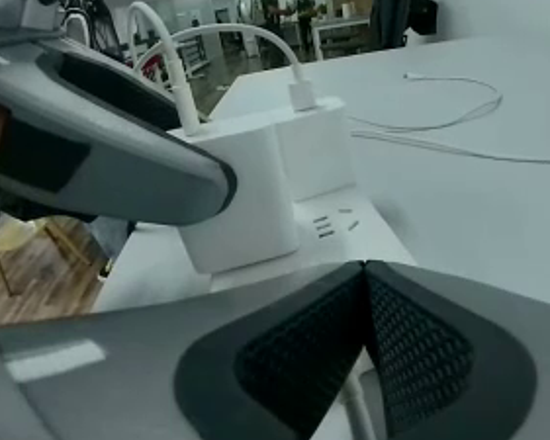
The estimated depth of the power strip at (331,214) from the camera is 16.6 centimeters.
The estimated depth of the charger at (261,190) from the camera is 12.6 centimeters.
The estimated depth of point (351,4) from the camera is 371.1 centimeters.
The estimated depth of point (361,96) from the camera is 41.2 centimeters.
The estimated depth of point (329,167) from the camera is 16.9 centimeters.
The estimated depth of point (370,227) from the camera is 15.0 centimeters.
